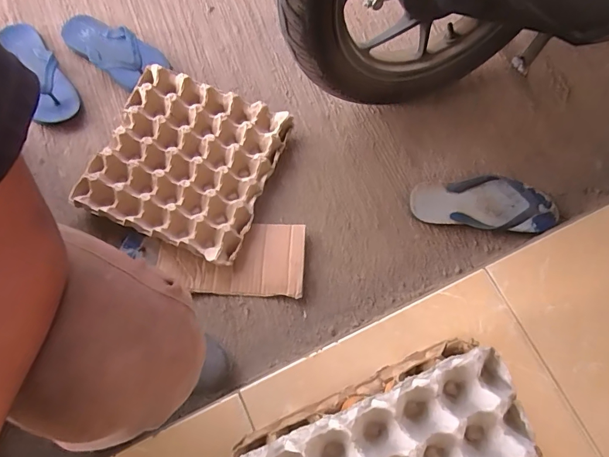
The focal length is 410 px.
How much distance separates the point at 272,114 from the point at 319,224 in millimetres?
229

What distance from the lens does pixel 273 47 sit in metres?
0.873

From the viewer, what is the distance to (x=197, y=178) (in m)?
0.752

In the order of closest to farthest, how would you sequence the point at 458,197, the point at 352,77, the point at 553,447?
the point at 553,447 < the point at 352,77 < the point at 458,197

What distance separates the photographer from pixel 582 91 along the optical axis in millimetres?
919

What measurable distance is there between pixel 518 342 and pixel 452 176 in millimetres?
331

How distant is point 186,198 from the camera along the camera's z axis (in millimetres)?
730

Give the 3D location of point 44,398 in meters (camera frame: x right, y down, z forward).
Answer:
(-0.144, 0.094, 0.228)

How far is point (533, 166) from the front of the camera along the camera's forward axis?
0.831 meters

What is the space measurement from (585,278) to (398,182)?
1.104 feet

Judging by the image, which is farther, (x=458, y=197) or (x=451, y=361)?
(x=458, y=197)

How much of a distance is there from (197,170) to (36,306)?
54.3 centimetres

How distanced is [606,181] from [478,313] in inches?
16.64

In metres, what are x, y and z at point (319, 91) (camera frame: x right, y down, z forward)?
(0.030, -0.276, 0.834)

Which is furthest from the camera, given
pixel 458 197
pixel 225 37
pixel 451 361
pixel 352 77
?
pixel 225 37

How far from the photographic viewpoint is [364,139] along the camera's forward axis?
0.816 m

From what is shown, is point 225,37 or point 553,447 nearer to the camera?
point 553,447

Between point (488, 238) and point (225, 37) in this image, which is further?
point (225, 37)

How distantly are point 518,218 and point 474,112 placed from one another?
0.797 feet

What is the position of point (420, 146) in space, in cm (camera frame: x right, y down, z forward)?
(22.5, -16.0, 80.3)

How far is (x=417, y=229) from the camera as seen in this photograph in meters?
0.761

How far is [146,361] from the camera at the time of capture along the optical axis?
9.76 inches

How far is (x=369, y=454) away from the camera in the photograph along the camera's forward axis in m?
0.395
